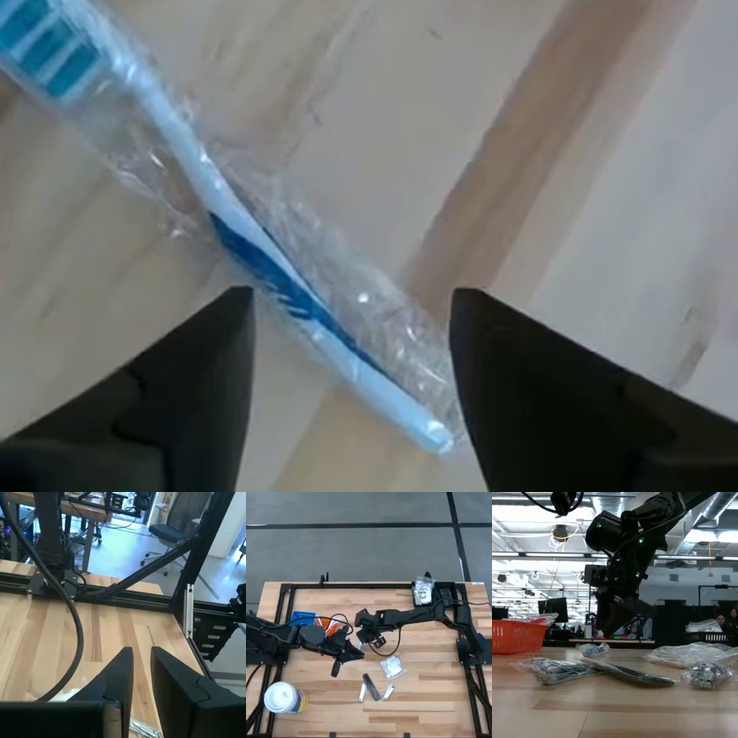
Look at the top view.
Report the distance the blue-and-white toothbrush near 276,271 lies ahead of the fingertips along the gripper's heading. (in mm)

35 mm

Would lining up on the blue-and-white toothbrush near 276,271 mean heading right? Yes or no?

No

